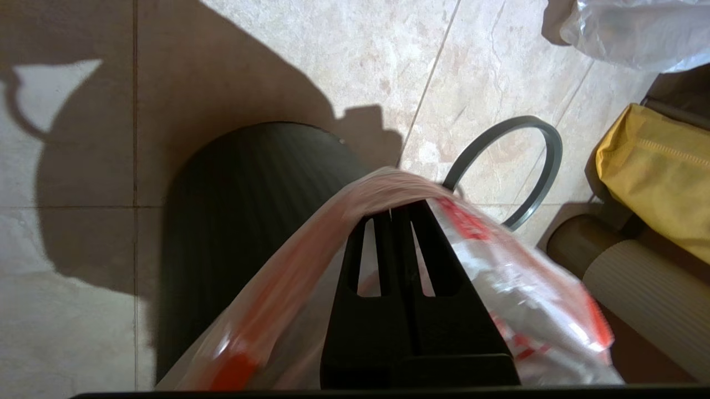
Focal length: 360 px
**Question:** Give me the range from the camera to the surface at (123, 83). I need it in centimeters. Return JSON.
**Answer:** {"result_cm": 30.3}

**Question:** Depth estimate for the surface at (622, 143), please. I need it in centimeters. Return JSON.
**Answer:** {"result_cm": 66.1}

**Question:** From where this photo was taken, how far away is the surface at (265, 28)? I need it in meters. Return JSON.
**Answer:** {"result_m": 0.327}

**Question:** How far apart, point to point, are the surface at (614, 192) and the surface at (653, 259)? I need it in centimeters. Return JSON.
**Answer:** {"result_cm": 15.9}

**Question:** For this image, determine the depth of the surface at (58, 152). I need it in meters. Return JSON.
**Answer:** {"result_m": 0.309}

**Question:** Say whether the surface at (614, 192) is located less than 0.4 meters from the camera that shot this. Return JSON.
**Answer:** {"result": false}

